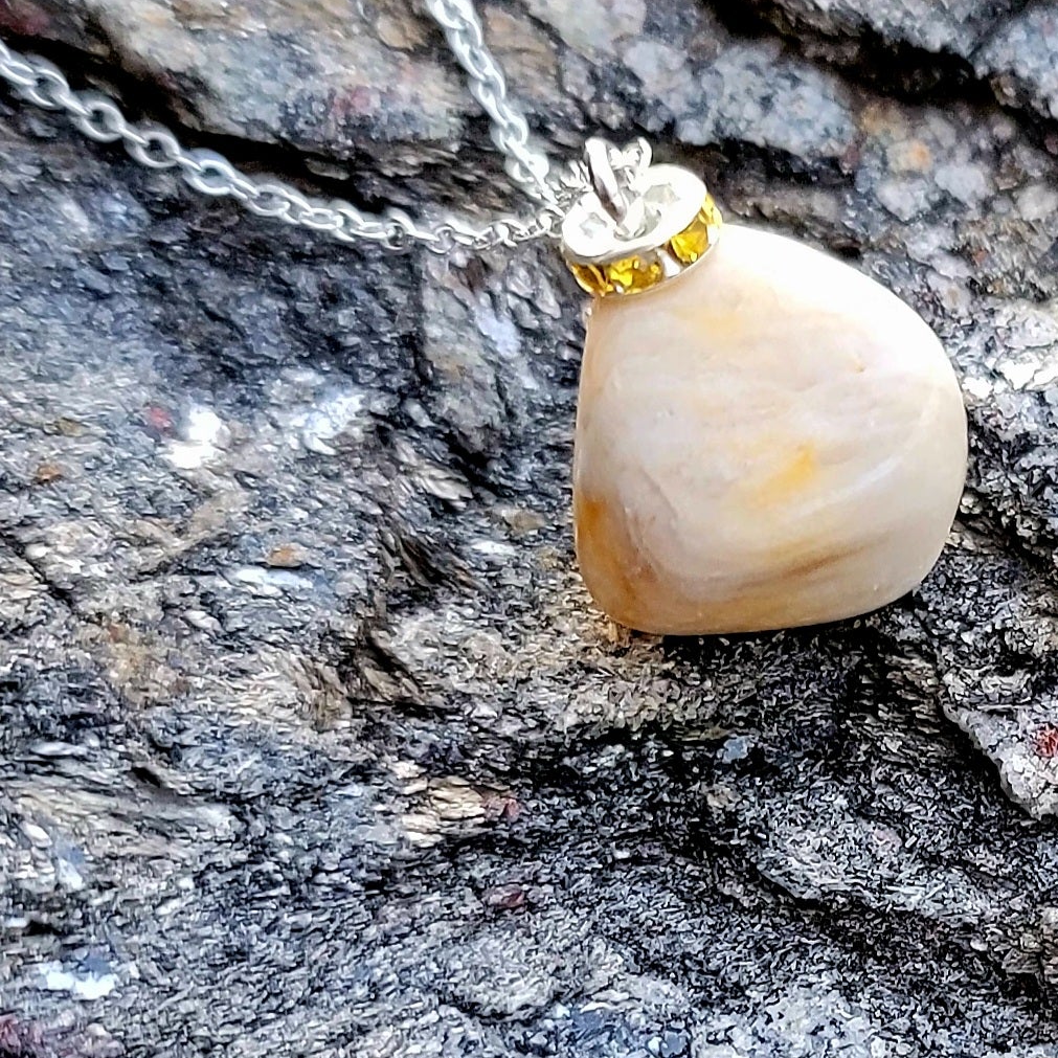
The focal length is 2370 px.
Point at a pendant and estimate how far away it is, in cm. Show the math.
Position in the image: (746, 417)
Edge pixels: (599, 141), (853, 615)
Apparent size = √((853 - 599)² + (615 - 141)²) = 538 px
True size ≈ 2.0 cm
Depth = focal length · true size / apparent size = 2370 · 2.0 / 538 = 8.8 cm
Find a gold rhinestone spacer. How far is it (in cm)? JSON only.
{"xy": [650, 238], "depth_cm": 9.0}
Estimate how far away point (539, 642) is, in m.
0.093
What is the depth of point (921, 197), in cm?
9.9
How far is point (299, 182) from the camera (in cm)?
9.7
